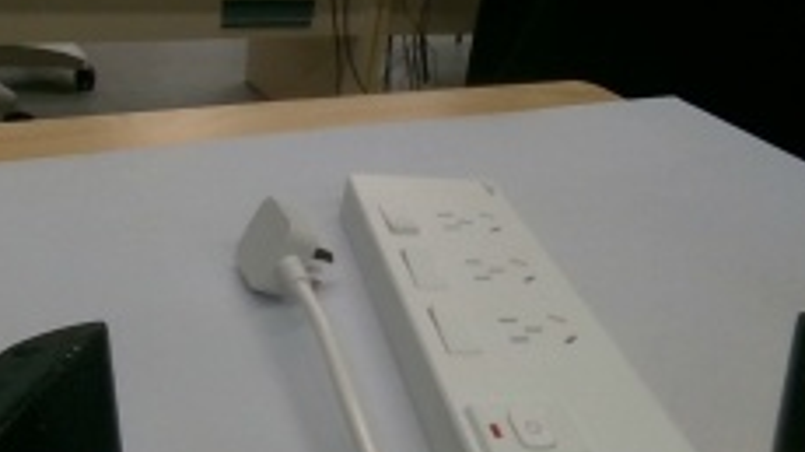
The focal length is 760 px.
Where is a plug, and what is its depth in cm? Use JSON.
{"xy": [278, 240], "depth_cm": 33.0}
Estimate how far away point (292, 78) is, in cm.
203.1
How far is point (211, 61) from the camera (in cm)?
240.8
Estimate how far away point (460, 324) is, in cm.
31.0
